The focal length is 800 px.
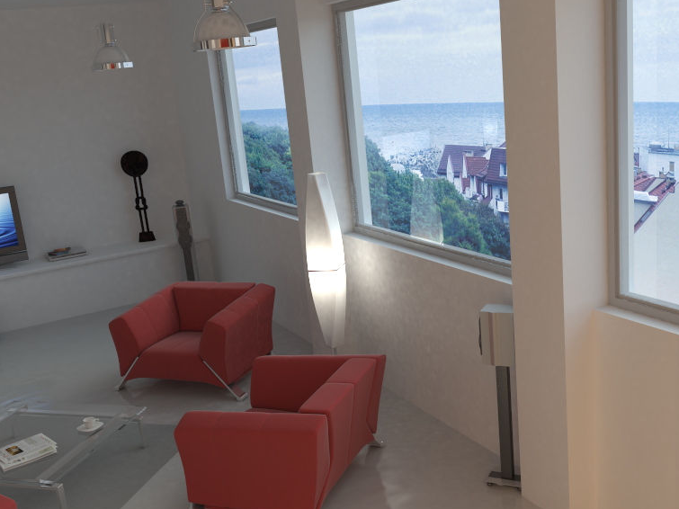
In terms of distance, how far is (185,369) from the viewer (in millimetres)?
6504

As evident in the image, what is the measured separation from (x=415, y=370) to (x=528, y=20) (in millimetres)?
2880

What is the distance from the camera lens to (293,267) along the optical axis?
7642mm

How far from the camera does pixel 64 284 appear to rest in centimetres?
921

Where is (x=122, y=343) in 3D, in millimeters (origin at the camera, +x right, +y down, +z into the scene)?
(-1830, 756, 6714)

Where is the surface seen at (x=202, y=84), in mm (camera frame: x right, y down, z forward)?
(-1532, -1908, 8969)

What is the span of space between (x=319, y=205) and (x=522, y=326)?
2.10 m

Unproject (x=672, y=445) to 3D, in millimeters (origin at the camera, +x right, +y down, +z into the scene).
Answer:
(1604, 921, 3831)

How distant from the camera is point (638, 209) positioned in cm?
391

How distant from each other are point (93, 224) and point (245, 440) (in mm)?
6188

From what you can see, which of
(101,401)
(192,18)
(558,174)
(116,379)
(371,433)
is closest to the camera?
(558,174)

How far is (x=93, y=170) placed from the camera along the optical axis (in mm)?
9748

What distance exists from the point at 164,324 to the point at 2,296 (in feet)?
9.59

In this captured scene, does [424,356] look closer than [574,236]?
No

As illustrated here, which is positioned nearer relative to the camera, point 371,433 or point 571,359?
point 571,359

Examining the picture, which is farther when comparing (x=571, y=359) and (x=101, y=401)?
(x=101, y=401)

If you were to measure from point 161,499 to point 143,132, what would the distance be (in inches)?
234

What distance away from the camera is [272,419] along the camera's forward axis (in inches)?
172

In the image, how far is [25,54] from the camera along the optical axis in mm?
9189

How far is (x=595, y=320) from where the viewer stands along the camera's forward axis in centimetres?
413

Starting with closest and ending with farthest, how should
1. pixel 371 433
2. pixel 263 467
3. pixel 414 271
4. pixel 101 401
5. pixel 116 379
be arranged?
pixel 263 467 → pixel 371 433 → pixel 414 271 → pixel 101 401 → pixel 116 379

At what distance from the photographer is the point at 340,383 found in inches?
185

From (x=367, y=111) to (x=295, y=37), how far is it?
0.81 meters
